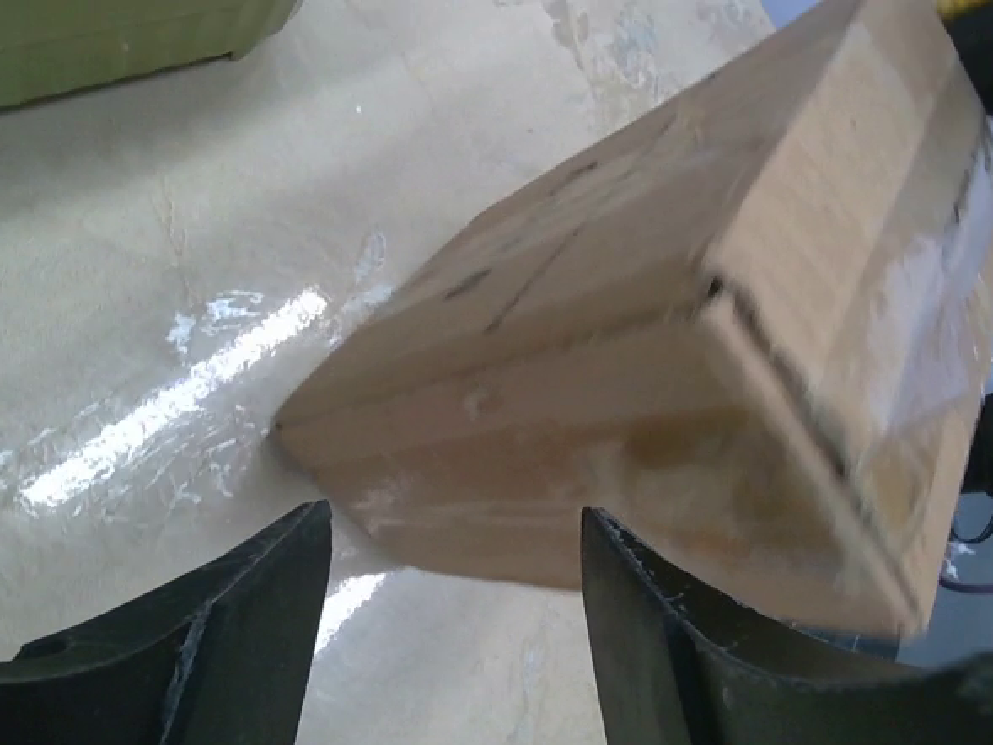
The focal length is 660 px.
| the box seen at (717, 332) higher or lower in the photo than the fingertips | higher |
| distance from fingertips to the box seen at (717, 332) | 7 centimetres |
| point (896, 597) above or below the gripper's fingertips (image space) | below |
